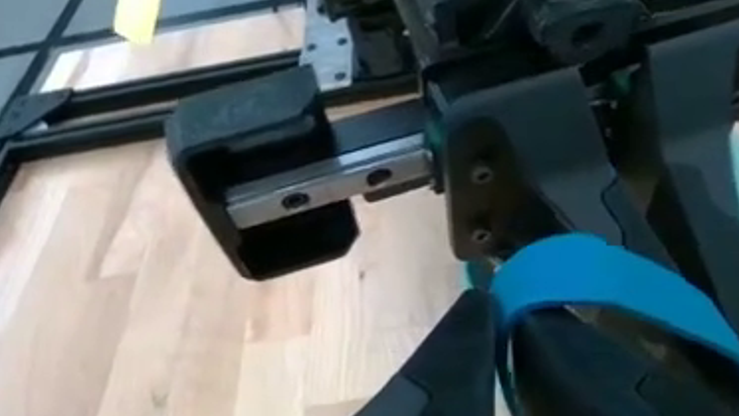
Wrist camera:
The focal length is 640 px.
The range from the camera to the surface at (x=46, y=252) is 547 mm.
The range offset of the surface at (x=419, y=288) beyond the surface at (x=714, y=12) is 288 mm.
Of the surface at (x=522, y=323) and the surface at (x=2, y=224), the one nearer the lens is the surface at (x=522, y=323).
